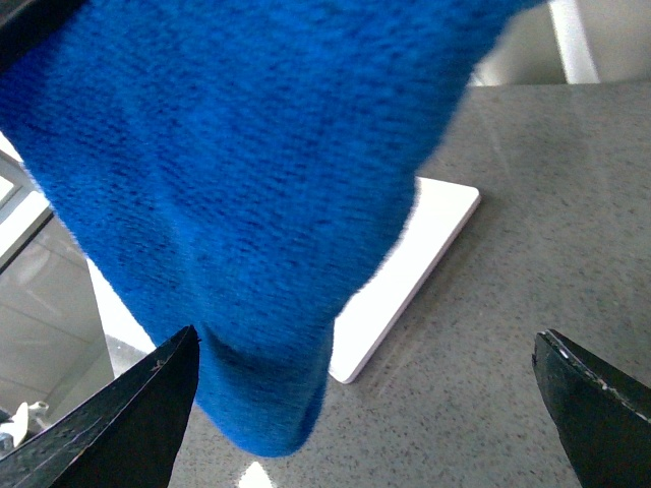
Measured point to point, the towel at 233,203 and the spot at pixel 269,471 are 385 millimeters apart.
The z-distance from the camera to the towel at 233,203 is 73 millimeters.
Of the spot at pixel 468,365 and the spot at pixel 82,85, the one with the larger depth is the spot at pixel 468,365.
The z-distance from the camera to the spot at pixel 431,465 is 300 millimeters.
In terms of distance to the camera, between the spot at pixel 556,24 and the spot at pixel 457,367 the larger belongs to the spot at pixel 556,24.
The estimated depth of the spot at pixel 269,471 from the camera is 386 millimeters.
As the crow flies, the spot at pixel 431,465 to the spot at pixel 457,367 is 76 millimeters.
